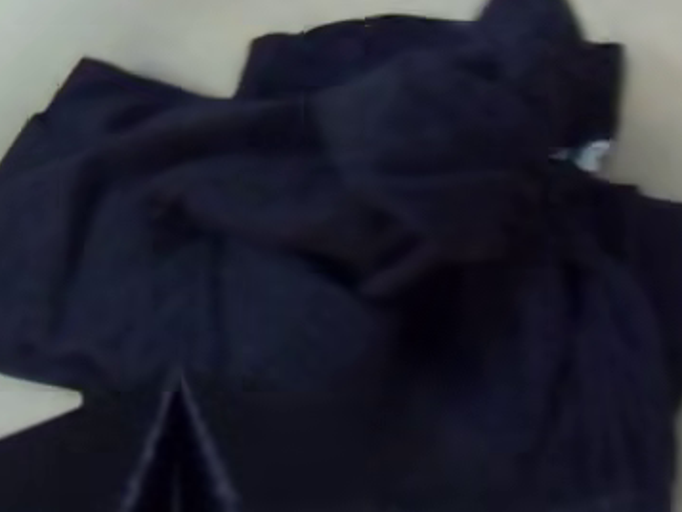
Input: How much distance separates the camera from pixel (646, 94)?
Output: approximately 23.9 centimetres
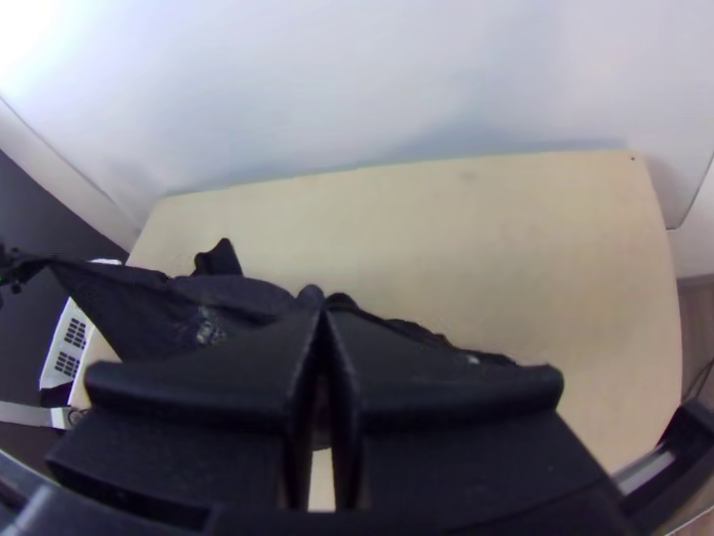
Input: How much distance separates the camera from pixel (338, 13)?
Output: approximately 38.2 centimetres
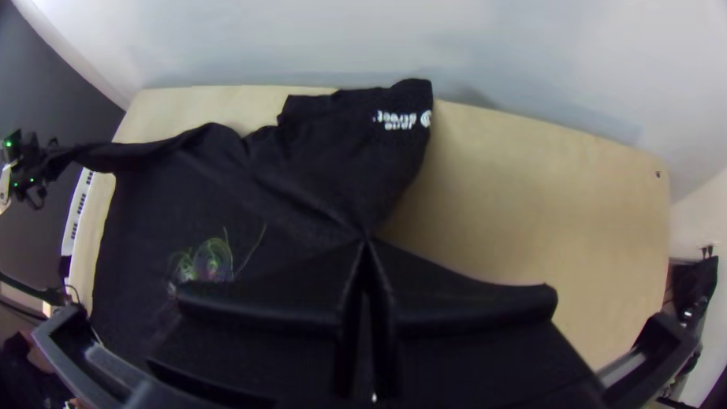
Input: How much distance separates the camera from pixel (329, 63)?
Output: approximately 32.4 centimetres
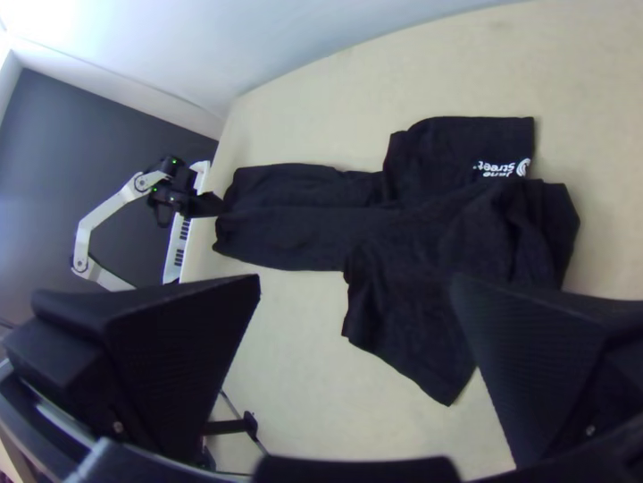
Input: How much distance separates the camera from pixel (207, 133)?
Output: approximately 169.8 centimetres
